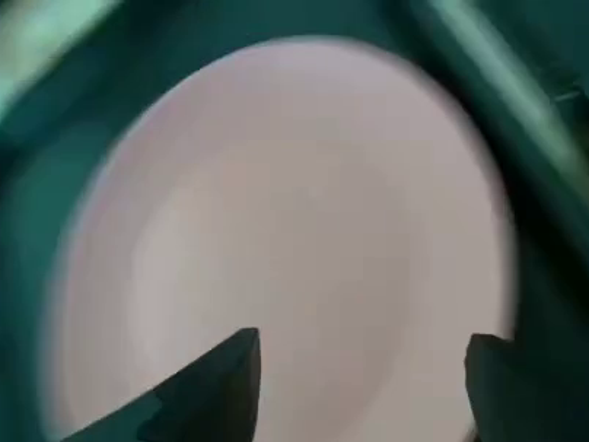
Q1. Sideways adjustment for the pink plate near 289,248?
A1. 1.0 inches left.

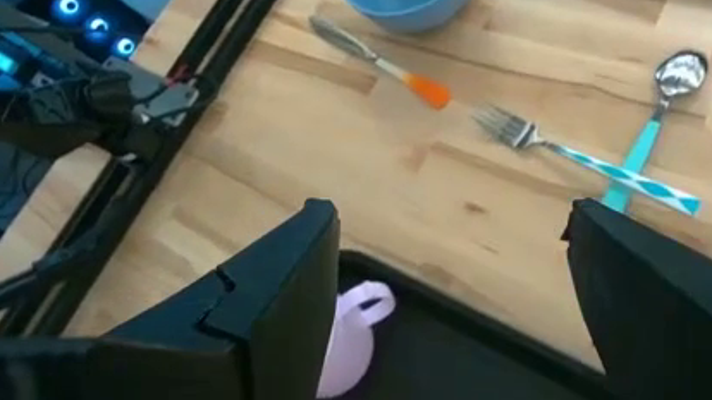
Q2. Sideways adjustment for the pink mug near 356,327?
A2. 2.2 inches left.

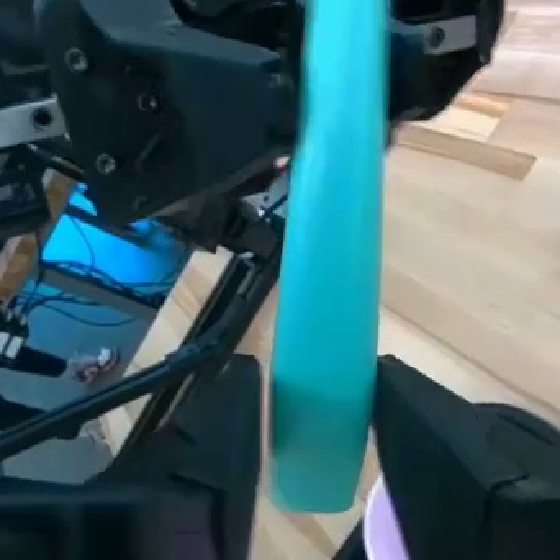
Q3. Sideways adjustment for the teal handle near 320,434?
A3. 0.1 inches left.

